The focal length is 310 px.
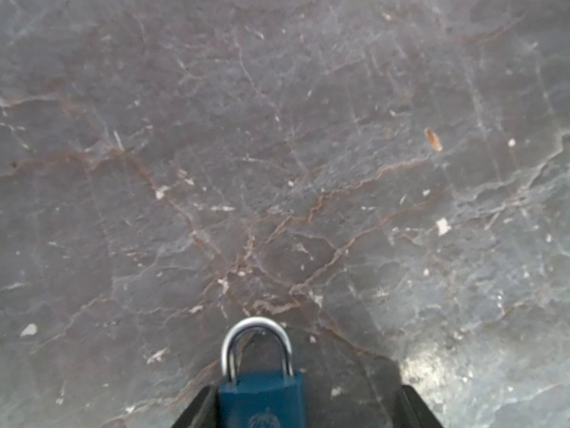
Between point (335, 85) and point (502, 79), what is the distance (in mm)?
52

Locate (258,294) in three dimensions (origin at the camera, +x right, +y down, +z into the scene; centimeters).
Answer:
(-0.8, 2.4, 9.7)

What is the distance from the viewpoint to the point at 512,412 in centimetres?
9.2

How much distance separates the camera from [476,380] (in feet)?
0.30

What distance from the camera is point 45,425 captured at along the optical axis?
0.10 m

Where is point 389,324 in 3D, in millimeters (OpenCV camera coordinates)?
(33, 33, 94)

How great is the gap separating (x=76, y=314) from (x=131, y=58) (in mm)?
76

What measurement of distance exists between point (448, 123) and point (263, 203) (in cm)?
6.2

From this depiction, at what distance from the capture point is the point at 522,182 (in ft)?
0.30

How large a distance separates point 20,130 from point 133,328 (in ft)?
0.22

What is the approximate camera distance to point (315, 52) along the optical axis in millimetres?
97

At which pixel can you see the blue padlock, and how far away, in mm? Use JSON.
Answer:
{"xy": [263, 426], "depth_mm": 87}

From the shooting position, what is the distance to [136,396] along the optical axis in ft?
0.33

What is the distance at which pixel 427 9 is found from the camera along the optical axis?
95mm

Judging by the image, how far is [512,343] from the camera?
92 millimetres
